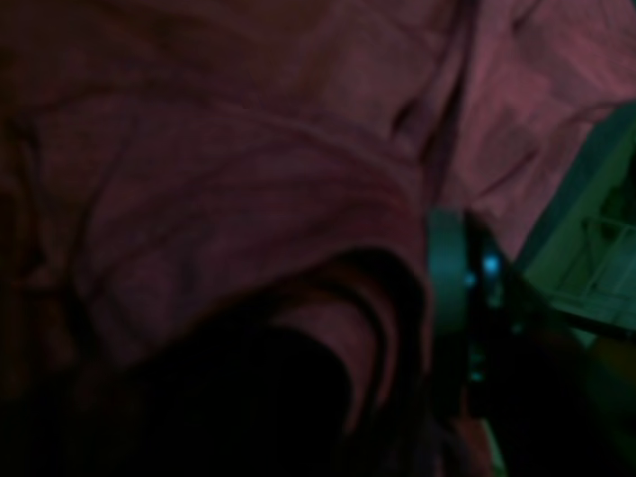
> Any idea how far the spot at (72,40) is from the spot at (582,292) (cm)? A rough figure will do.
Approximately 275 centimetres
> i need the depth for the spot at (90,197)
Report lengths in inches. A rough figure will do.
Approximately 4 inches
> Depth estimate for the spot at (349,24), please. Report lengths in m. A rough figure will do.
Approximately 0.15 metres
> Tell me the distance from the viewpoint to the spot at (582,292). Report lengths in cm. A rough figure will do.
Approximately 242 centimetres
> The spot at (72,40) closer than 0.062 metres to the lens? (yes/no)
No
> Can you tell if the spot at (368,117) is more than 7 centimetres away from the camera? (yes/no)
Yes
